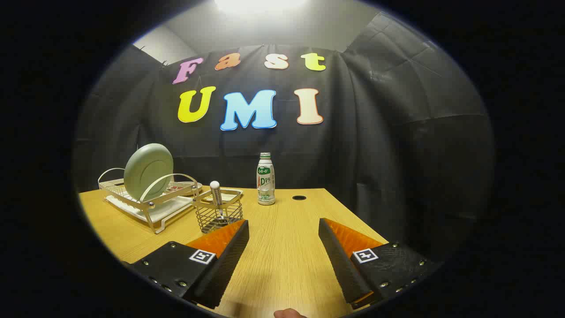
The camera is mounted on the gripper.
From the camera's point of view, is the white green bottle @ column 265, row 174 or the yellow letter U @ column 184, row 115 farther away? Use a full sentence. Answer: When the yellow letter U @ column 184, row 115 and the white green bottle @ column 265, row 174 are compared by camera distance, the farther is the yellow letter U.
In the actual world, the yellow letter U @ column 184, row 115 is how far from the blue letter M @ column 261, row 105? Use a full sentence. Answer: As the crow flies, the yellow letter U @ column 184, row 115 to the blue letter M @ column 261, row 105 is 56.1 centimeters.
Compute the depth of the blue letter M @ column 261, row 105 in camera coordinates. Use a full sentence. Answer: The estimated depth of the blue letter M @ column 261, row 105 from the camera is 81.4 centimeters.
